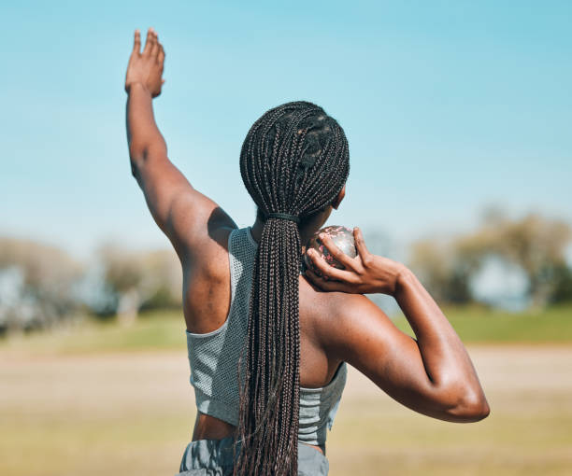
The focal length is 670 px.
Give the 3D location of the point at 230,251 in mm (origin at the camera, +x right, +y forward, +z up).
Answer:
(-171, 2070, -42)

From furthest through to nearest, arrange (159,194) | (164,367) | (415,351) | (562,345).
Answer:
1. (562,345)
2. (164,367)
3. (159,194)
4. (415,351)

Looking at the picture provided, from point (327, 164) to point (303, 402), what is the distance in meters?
0.71

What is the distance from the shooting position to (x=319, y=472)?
2.01 meters

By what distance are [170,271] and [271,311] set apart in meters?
57.7

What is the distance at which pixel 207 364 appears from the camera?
2119 mm

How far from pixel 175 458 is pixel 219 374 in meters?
6.78

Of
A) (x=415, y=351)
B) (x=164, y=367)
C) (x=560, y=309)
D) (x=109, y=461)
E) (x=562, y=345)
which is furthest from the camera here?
(x=560, y=309)

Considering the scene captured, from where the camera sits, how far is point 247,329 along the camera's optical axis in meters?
2.05

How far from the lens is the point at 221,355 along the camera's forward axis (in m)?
2.09

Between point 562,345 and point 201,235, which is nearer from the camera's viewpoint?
point 201,235

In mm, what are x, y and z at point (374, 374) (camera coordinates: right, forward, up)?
(243, 1856, -377)

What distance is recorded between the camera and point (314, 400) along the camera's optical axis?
2.01 m

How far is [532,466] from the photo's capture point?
7543 mm

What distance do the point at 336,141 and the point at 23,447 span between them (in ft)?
28.4

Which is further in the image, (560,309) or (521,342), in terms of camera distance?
(560,309)

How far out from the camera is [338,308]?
188 cm

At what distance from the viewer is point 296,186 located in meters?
1.96

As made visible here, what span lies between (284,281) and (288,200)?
0.78ft

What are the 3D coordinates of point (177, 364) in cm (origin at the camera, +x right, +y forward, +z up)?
(-387, 2397, -450)

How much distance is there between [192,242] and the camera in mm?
2123

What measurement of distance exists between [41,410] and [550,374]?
495 inches
